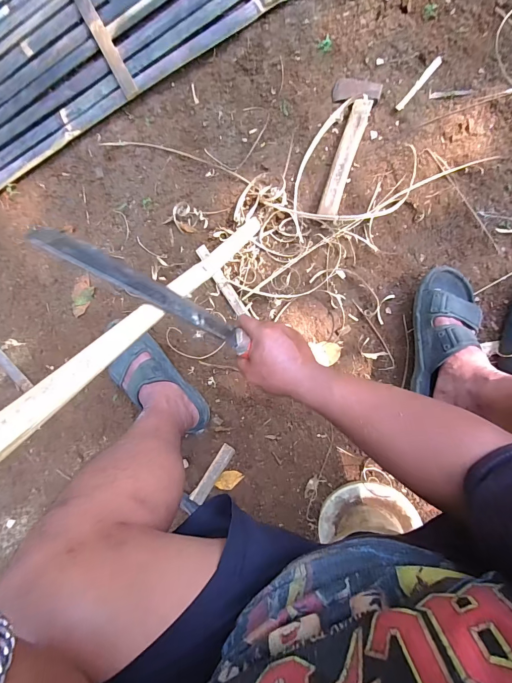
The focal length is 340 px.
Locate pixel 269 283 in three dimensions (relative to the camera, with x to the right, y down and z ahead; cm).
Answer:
(2.8, -12.1, 70.6)

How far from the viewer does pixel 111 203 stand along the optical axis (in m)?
0.76

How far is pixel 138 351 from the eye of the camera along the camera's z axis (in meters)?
0.70

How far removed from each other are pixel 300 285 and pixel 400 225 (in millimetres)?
224

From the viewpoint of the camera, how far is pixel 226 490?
0.73m

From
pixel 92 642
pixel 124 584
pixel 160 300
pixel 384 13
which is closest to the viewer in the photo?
pixel 92 642

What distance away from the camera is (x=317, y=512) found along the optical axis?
703mm

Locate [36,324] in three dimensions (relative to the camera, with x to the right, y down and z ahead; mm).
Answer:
(-516, -39, 801)

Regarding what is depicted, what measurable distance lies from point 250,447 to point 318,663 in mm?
541

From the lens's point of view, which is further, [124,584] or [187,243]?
[187,243]

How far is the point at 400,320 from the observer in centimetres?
67.8

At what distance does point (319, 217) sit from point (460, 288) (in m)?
0.29

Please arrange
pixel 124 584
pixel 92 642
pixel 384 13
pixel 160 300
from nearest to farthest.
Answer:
pixel 92 642 → pixel 124 584 → pixel 160 300 → pixel 384 13

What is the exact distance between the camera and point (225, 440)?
2.426 ft

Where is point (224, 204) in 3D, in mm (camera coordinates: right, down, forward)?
(-66, -291, 723)

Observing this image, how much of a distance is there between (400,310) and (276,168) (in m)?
0.38

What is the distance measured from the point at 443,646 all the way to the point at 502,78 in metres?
0.88

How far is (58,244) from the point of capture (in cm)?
33.1

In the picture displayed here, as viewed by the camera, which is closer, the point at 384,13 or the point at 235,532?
the point at 235,532

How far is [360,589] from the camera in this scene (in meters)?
0.25

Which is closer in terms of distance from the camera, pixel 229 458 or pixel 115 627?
pixel 115 627

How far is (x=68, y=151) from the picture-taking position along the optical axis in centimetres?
76.8

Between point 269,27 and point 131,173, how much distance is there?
15.96 inches
